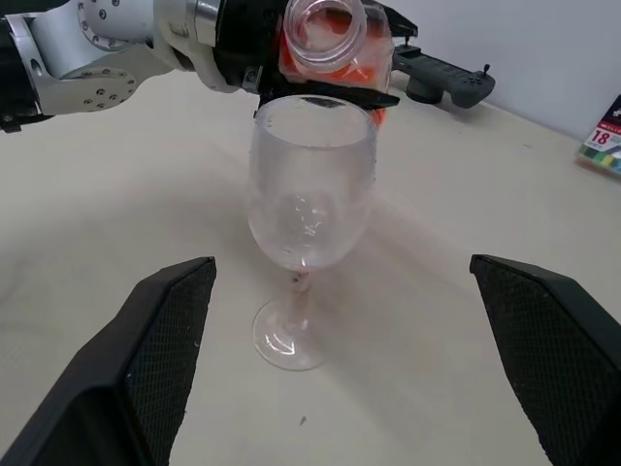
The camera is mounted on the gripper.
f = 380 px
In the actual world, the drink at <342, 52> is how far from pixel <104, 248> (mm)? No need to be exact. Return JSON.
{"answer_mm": 261}
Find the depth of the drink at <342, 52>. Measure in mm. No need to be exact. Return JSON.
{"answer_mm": 206}
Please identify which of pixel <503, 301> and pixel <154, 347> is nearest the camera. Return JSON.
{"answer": "pixel <154, 347>"}
